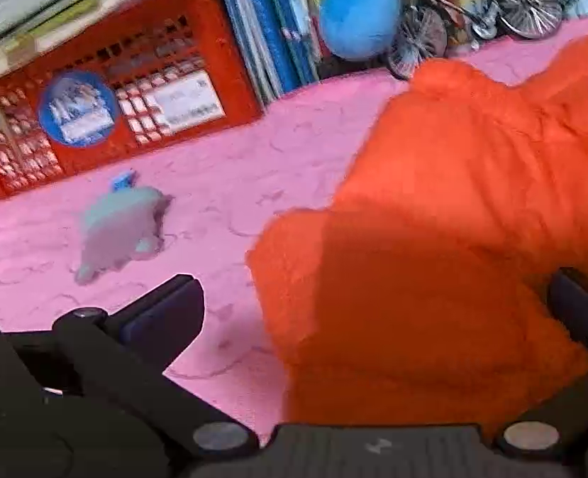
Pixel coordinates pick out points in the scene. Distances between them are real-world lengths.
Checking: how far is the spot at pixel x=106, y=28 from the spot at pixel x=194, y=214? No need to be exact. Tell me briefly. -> About 8 inches.
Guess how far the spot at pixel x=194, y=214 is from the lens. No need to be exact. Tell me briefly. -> About 13 inches.
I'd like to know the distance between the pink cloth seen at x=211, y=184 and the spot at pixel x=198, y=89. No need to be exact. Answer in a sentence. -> They're about 5 inches apart.
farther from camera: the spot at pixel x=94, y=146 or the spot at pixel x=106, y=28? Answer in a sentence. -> I think the spot at pixel x=94, y=146.
